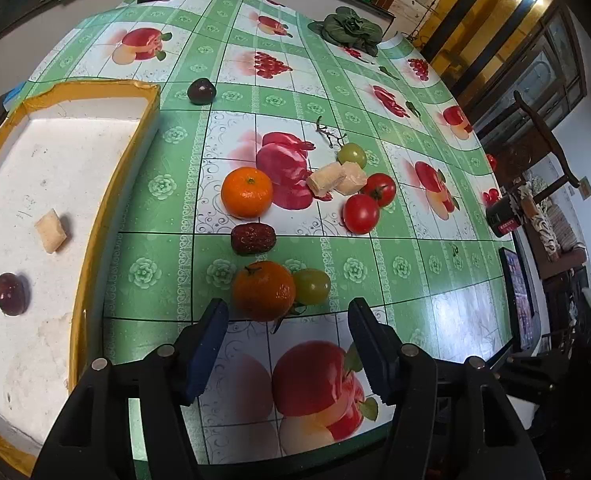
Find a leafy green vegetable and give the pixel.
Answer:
(349, 26)

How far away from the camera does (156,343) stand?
119mm

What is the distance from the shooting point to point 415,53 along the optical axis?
1.458 feet

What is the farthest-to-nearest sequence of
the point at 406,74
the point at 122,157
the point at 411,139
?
1. the point at 406,74
2. the point at 411,139
3. the point at 122,157

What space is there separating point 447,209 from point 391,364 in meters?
0.272

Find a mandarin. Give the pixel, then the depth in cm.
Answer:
(264, 290), 12.4 cm

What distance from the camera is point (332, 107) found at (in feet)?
0.892

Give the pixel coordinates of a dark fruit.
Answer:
(12,294)

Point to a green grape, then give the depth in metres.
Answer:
(311, 287), 0.146 metres

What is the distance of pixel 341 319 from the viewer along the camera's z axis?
6.50 inches

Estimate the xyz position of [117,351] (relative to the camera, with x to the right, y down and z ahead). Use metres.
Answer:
(-0.106, 0.068, 0.107)

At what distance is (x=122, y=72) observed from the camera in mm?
181

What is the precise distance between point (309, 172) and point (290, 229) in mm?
64

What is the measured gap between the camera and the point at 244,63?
26.3 centimetres

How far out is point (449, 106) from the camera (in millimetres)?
406

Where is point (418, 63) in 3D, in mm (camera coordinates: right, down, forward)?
(323, -455, 448)

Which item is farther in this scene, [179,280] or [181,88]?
[181,88]

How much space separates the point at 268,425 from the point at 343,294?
10.6 cm

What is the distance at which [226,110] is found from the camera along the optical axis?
0.213m

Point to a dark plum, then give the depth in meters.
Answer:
(202,92), 0.193 meters

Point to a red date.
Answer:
[253,239]

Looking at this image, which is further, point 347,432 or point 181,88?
point 181,88

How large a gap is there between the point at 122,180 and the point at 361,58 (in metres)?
0.546
